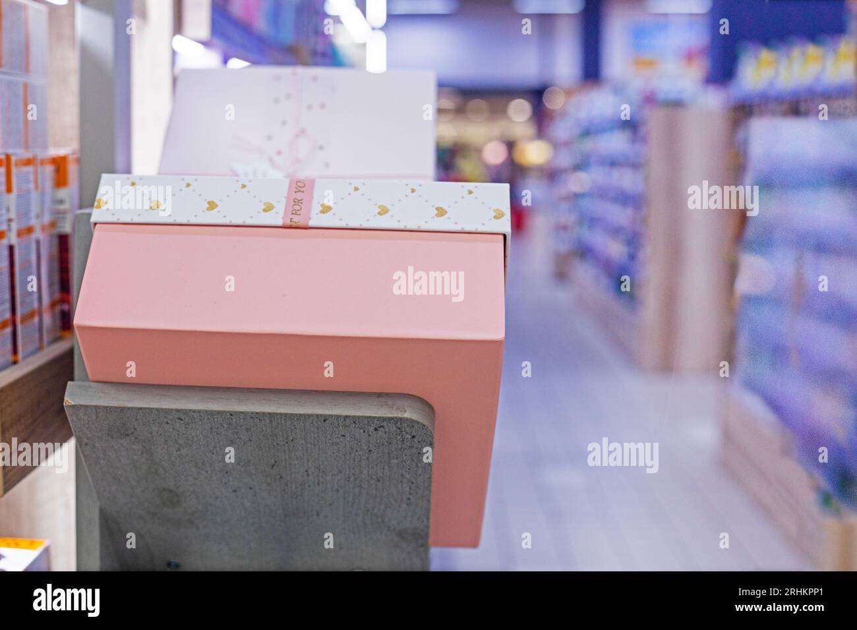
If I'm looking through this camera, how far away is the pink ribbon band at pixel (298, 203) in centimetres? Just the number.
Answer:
92
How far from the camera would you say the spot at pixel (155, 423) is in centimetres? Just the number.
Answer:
93
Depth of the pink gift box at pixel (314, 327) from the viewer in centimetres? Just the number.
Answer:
88
